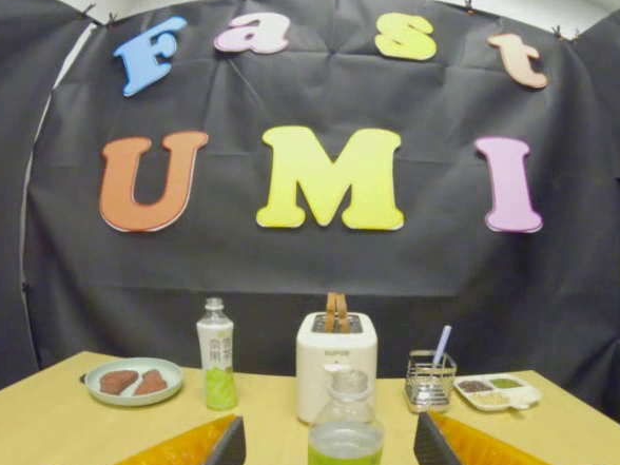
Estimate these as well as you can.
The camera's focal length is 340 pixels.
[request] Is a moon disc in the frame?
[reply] No.
[request] Where along the depth axis is the small snack tray located at (497, 390), counting from the camera? If something is missing from the image, reply 'not visible'.
[reply] ~532 millimetres.
[request] is the white toaster further away than 970 millimetres from cam
If something is missing from the image, reply 'not visible'.
[reply] No.
